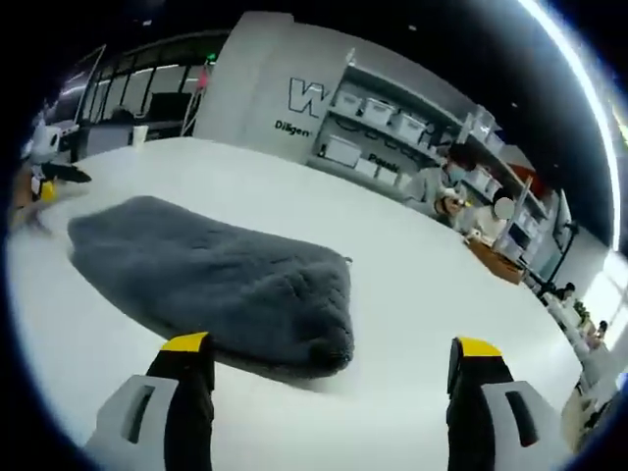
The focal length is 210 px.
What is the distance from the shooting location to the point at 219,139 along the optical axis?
2.21m

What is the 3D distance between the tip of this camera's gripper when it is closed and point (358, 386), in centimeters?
8.2

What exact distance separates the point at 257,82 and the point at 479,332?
297.4 centimetres

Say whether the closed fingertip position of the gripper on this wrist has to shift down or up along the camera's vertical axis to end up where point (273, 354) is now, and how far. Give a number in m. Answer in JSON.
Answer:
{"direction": "down", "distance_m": 0.026}

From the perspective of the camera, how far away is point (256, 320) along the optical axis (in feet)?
0.47

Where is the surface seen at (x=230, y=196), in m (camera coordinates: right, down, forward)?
(-0.199, -0.100, 0.396)

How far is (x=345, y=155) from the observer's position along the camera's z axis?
216.4 cm

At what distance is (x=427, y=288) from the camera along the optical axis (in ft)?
1.19

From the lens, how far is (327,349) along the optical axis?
130 millimetres

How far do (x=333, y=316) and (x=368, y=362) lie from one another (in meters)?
0.08

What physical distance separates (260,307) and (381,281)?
0.746 ft

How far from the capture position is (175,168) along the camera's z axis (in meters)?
0.43

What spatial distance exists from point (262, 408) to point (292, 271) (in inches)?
4.74

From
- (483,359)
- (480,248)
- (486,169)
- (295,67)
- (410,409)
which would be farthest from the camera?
(486,169)

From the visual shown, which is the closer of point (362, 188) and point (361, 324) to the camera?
point (361, 324)

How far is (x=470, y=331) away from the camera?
0.936 ft

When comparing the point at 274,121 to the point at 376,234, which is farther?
the point at 274,121

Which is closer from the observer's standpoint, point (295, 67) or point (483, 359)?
point (483, 359)

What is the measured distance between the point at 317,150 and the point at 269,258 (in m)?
2.56

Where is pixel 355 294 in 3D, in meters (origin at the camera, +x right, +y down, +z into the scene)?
(0.042, 0.069, 0.274)

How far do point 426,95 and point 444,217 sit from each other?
2.10 m

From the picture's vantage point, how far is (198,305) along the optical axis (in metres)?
0.14

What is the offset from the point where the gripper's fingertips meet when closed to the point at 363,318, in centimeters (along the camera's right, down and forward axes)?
(3.6, 3.5, 11.1)

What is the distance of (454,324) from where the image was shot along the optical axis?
290 millimetres

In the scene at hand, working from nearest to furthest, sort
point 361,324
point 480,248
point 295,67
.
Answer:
point 361,324 < point 480,248 < point 295,67

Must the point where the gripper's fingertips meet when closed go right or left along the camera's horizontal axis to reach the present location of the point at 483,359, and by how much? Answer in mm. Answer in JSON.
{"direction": "right", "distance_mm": 61}

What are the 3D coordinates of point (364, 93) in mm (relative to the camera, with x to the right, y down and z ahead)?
(498, -1892, 2074)
